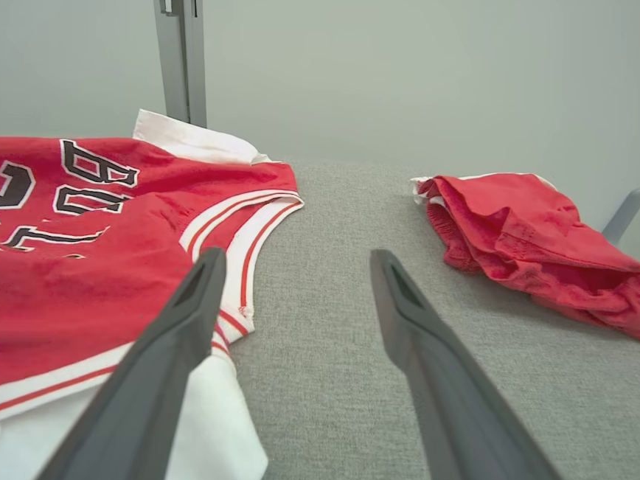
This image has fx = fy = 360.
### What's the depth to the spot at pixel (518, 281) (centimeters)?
about 23.9 centimeters

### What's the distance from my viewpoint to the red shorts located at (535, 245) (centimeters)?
about 23.5 centimeters

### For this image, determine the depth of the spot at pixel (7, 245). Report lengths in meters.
about 0.203 meters

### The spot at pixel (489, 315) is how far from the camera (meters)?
about 0.259 meters

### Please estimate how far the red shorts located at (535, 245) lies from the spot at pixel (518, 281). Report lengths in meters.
about 0.024 meters

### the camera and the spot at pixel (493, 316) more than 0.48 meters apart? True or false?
false

